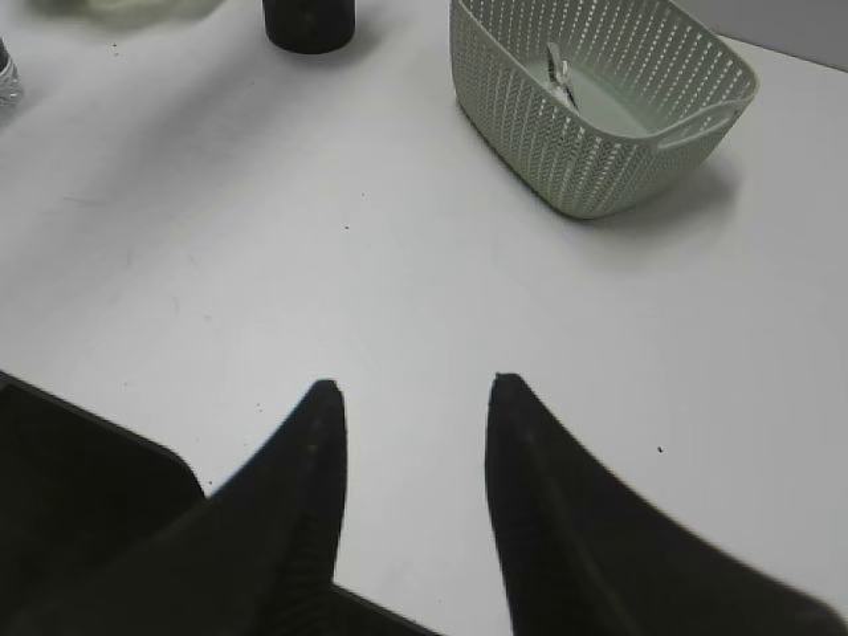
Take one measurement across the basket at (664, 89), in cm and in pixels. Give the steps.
True span ~ 19.5 cm
Edges: (463, 109), (743, 109)
Span in the image = 743 - 463 = 280 px
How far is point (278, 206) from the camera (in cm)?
45.3
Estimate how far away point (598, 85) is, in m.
0.552
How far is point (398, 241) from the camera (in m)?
0.442
